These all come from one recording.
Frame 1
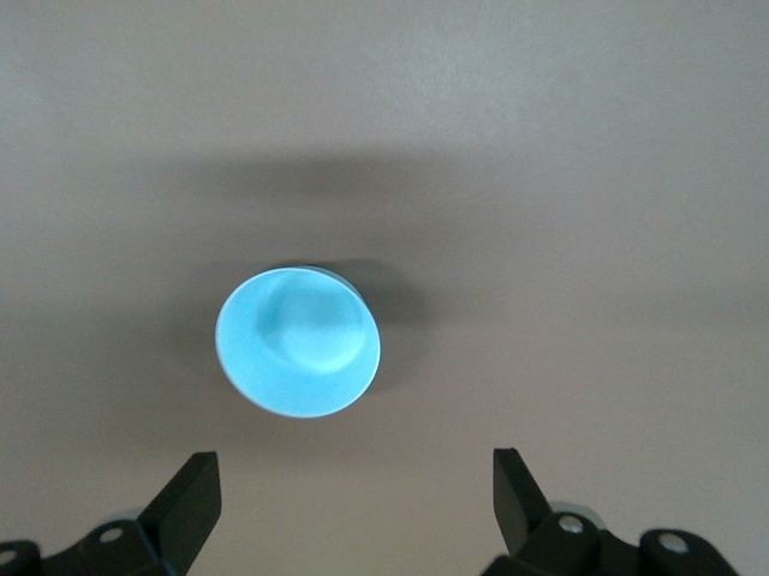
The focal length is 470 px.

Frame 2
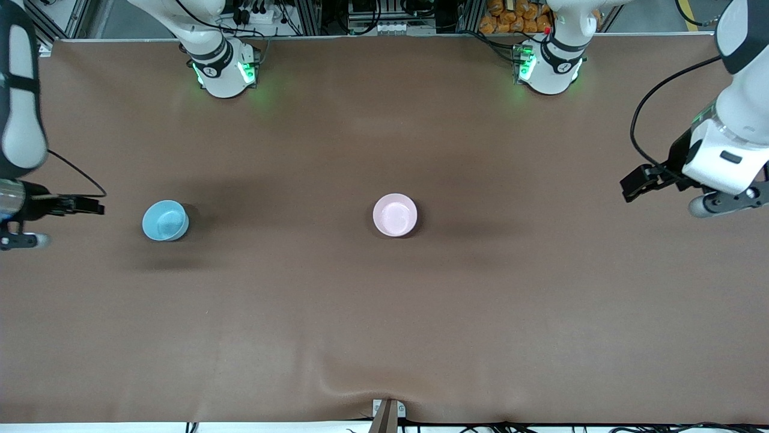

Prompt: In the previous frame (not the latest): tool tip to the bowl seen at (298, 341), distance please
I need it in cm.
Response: ~22.9 centimeters

